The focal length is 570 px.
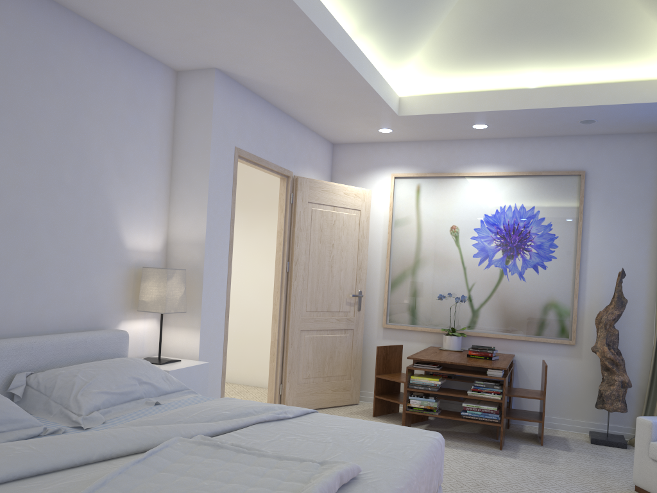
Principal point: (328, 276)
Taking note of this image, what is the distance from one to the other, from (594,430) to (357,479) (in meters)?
3.58

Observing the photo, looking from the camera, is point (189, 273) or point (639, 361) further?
point (639, 361)

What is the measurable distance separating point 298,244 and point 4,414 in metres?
2.97

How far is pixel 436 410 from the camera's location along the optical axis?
14.3 feet

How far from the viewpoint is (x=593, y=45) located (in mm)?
3894

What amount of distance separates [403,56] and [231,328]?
3.25 meters

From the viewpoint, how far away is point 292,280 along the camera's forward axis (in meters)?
4.81

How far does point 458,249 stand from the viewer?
516 cm

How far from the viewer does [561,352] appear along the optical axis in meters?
4.83

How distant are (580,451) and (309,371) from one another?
2.22m

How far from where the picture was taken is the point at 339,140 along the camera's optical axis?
5492 mm

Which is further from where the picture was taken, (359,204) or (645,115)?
(359,204)

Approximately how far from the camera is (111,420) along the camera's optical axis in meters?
2.50

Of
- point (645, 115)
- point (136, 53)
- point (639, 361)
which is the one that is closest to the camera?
point (136, 53)

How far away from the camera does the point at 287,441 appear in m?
2.25

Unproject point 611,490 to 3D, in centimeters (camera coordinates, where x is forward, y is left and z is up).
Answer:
(342, -170, -129)

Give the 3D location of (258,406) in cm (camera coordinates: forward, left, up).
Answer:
(267, 33, -61)

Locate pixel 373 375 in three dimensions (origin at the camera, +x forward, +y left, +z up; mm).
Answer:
(5446, -427, -940)

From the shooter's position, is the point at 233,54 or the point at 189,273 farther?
the point at 189,273

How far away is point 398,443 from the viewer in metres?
2.35

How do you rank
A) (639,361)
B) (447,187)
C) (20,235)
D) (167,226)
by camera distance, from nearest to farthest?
(20,235) → (167,226) → (639,361) → (447,187)

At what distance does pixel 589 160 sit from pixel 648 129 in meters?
0.48

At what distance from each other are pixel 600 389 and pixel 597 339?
395 millimetres
